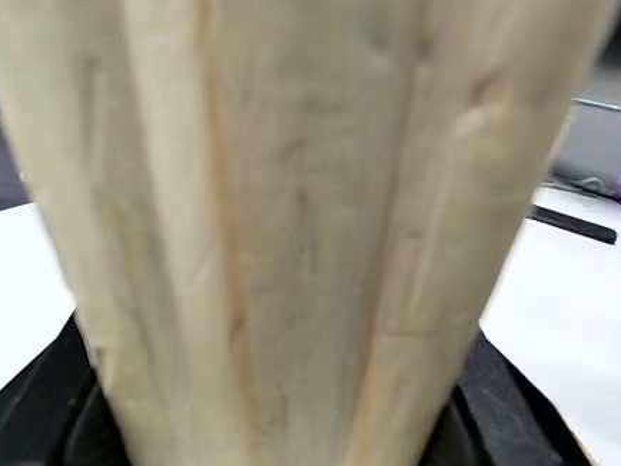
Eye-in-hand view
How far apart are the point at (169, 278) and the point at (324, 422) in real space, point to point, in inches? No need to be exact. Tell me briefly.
The distance of the point at (169, 278) from the point at (324, 422) is about 1 in.

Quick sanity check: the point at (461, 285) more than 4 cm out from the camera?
yes

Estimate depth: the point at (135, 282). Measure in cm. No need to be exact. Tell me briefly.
The point at (135, 282) lies at roughly 6 cm from the camera.

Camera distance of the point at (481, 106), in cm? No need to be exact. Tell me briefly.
The estimated depth of the point at (481, 106) from the camera is 6 cm.

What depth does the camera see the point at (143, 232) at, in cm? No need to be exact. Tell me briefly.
In this image, the depth of the point at (143, 232) is roughly 6 cm.

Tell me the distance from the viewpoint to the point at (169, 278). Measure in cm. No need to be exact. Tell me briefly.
The depth of the point at (169, 278) is 6 cm.

